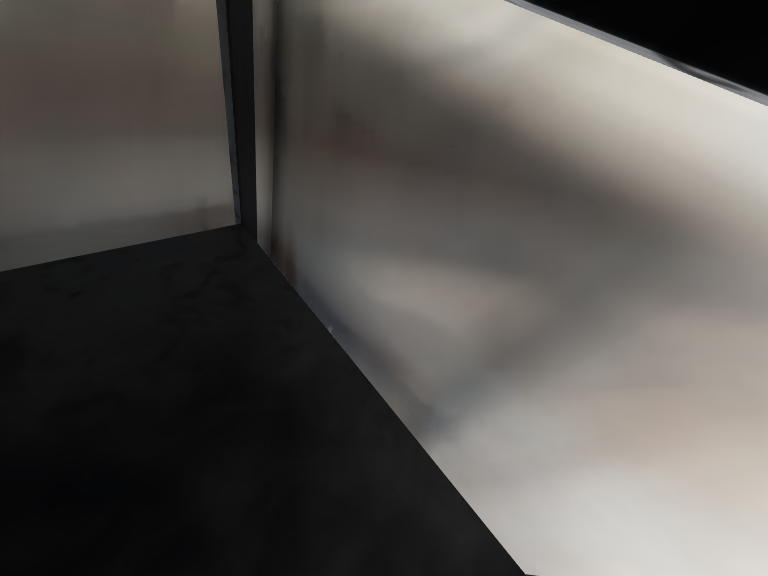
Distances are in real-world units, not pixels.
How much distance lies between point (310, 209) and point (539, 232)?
32.3 centimetres

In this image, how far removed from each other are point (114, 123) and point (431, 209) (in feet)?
1.153

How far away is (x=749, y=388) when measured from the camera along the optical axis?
6.34 inches

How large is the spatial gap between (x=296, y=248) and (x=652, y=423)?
49.7cm

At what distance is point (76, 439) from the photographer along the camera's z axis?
167 mm

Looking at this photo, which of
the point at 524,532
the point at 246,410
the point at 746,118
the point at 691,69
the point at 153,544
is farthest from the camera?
the point at 524,532

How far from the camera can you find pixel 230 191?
0.429 meters

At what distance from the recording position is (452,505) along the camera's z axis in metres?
0.207

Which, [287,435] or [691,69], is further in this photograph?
[287,435]

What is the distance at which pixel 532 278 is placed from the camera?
0.738 feet

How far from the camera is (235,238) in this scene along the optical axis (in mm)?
314

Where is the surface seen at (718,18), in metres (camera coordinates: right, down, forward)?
(0.081, -0.065, 0.065)

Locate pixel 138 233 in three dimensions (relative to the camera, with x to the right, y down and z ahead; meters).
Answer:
(-0.346, -0.077, 0.382)

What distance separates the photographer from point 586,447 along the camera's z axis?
24.5 centimetres

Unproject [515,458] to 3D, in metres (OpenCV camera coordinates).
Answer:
(0.150, 0.195, 0.310)

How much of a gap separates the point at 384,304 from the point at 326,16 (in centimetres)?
31.9

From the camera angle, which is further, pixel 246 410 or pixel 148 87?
pixel 148 87

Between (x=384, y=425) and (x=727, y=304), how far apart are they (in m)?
0.236

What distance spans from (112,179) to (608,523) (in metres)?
0.645

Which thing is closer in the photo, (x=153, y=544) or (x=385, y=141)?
(x=153, y=544)

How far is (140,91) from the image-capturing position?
11.31 inches

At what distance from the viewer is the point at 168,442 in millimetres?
180

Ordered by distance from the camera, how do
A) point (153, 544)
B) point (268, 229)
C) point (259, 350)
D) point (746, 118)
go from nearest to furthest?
point (746, 118), point (153, 544), point (259, 350), point (268, 229)
